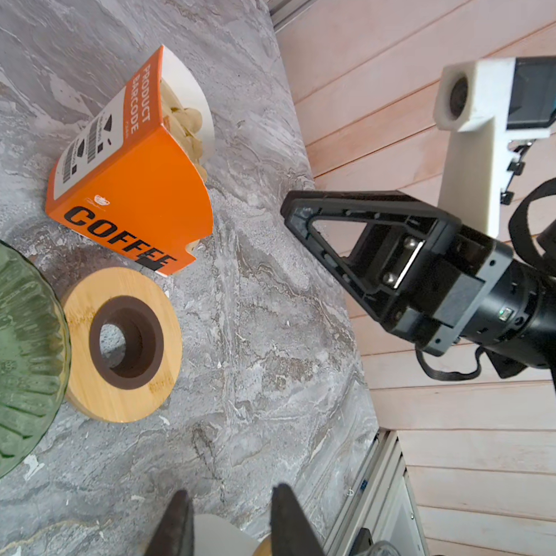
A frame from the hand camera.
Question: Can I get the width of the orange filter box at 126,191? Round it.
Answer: roughly 3 in

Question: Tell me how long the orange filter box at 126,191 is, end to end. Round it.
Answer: roughly 5 in

